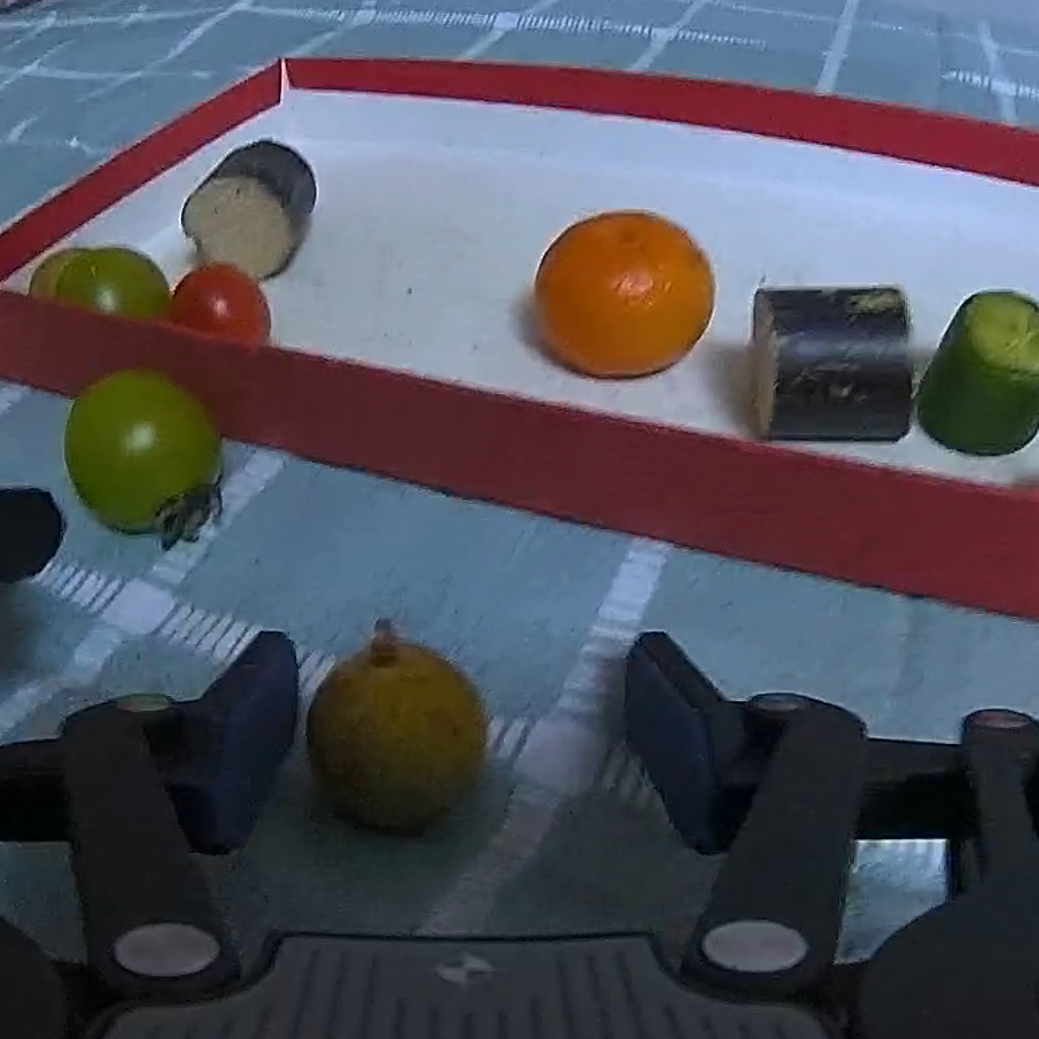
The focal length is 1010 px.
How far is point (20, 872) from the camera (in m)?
0.133
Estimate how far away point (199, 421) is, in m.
0.205
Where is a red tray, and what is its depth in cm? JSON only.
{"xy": [327, 396], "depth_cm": 21.0}
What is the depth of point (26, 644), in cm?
18.4
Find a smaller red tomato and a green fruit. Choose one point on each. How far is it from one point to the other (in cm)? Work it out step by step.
Smaller red tomato: at (216, 299), depth ≈ 24.5 cm
Green fruit: at (394, 728), depth ≈ 14.1 cm
Offset in the image plane ≈ 9.1 cm
Depth offset = 24.5 − 14.1 = 10.4 cm
Straight-line distance = √(offset in the image plane² + depth offset²) = √(9.1² + 10.4²) = 13.8 cm
